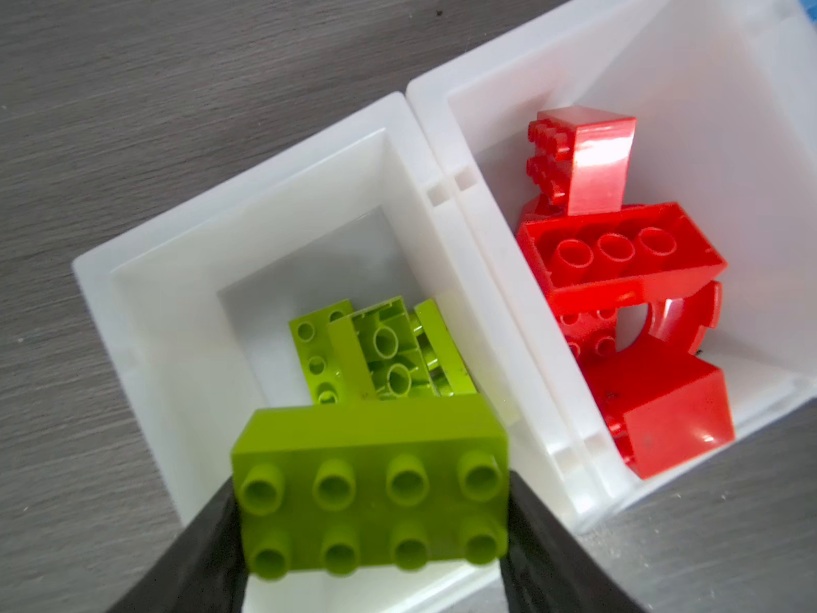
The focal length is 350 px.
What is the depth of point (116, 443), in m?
0.185
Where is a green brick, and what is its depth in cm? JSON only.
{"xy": [367, 536], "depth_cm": 7.8}
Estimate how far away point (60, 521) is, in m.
0.183
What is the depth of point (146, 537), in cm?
18.3
